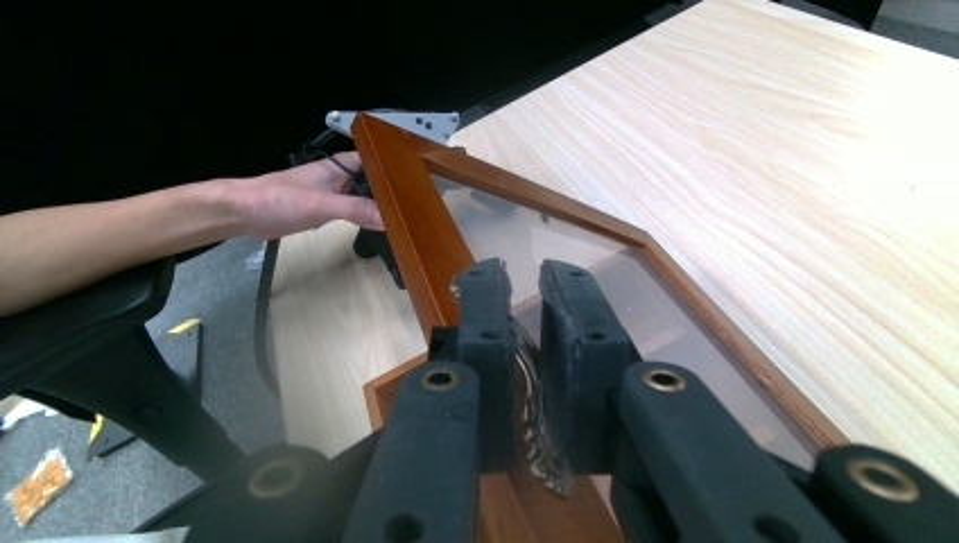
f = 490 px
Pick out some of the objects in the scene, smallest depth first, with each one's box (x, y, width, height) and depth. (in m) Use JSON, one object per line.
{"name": "black office chair", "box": [0, 258, 244, 224], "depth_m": 0.380}
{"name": "orange snack packet", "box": [7, 448, 65, 79], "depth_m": 1.372}

